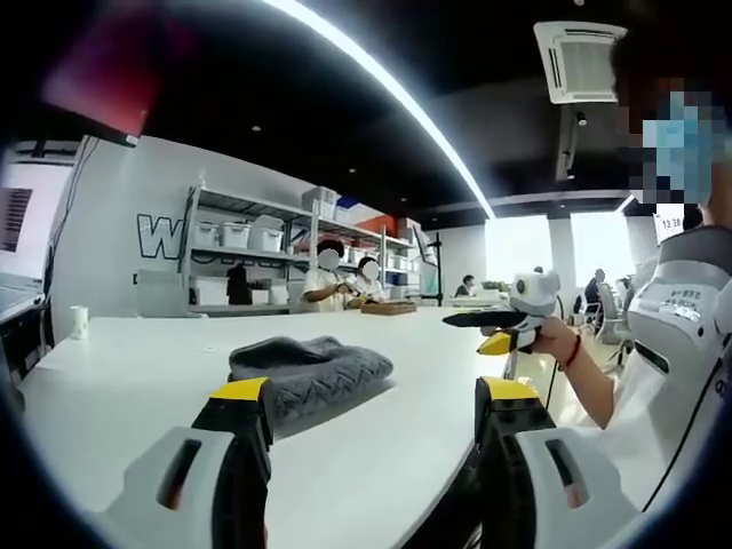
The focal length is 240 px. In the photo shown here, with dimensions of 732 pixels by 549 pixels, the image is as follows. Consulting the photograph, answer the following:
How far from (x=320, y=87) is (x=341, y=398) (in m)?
2.54

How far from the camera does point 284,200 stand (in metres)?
3.21

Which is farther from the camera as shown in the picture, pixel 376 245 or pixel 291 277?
pixel 376 245

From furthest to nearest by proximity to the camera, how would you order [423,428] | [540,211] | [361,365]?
1. [540,211]
2. [361,365]
3. [423,428]

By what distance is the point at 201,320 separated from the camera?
0.89 m

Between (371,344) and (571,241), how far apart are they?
5.90 meters

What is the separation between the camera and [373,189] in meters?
4.09

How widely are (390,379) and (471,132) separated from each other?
127.41 inches

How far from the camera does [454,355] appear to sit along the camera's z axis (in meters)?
0.55

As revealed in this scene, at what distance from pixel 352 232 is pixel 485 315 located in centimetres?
351.0

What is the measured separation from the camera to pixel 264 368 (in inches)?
12.93

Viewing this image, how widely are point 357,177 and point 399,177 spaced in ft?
2.29

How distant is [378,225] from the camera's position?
4752 mm

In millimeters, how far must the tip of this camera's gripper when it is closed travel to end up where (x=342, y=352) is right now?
278

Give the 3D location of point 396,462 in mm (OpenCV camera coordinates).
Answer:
(24, 171, 173)

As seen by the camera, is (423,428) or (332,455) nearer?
(332,455)

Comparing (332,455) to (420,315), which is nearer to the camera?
(332,455)

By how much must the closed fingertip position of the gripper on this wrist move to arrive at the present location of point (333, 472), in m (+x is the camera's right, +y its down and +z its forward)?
(-0.029, 0.119, 0.031)

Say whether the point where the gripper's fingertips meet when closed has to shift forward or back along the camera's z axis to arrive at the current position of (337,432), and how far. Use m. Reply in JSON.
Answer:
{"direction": "forward", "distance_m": 0.101}

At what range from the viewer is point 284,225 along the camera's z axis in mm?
3281

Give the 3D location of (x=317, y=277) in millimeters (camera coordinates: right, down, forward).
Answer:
(-454, 13, 2050)

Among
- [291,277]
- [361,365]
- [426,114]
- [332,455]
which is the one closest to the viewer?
[332,455]

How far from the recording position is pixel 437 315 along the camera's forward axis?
58.68 inches

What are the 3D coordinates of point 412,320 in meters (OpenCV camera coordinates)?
(0.218, 0.234, 1.235)

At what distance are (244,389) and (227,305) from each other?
96.30 inches

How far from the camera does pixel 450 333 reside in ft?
2.76

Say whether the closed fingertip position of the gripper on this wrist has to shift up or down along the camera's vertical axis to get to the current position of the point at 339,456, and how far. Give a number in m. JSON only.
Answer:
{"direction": "down", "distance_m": 0.120}
